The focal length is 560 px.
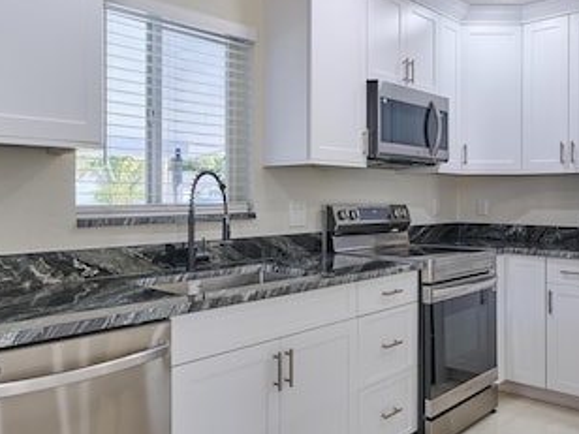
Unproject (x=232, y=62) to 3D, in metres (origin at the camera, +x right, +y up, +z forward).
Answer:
(-0.27, 0.77, 2.81)

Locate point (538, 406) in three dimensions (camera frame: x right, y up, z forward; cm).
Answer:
(151, -114, 328)

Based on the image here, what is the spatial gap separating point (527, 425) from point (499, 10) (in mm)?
2563

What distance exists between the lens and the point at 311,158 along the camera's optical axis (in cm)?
264

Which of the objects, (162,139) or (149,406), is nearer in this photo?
(149,406)

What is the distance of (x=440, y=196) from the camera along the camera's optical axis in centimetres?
405

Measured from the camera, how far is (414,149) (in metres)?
3.05

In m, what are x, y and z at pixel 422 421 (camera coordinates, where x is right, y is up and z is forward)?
(0.66, -1.00, 2.75)

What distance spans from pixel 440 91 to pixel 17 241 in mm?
2435

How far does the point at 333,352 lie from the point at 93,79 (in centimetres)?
134

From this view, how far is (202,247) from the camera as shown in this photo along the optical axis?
2579 mm

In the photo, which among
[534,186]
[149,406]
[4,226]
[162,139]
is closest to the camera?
[149,406]

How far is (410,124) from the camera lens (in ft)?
10.0

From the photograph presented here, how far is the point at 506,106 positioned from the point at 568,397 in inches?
72.9

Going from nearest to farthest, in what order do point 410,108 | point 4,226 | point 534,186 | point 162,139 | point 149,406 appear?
point 149,406 < point 4,226 < point 162,139 < point 410,108 < point 534,186

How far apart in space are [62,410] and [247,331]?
61 cm

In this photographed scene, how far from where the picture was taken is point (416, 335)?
2.71 metres

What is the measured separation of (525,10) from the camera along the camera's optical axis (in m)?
3.50

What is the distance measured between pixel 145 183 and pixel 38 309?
0.97 m

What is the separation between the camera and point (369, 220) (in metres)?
3.27

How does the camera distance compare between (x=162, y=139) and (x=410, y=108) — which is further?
(x=410, y=108)

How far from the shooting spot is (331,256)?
3.02 metres
